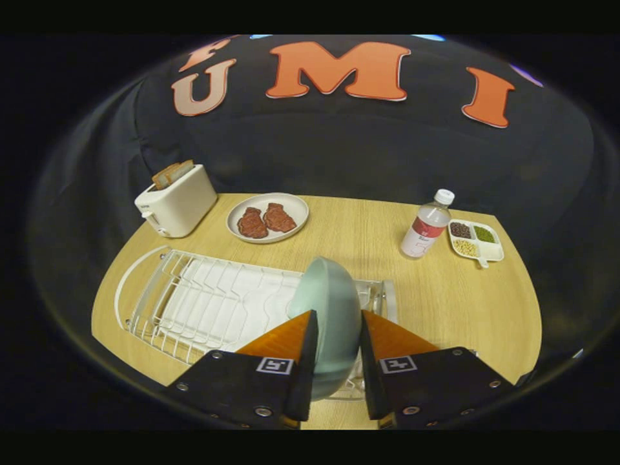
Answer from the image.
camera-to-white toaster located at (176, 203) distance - 403 mm
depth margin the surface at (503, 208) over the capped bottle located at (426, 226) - 151 mm
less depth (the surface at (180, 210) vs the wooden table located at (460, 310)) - The wooden table located at (460, 310)
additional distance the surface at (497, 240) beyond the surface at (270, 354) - 316 mm
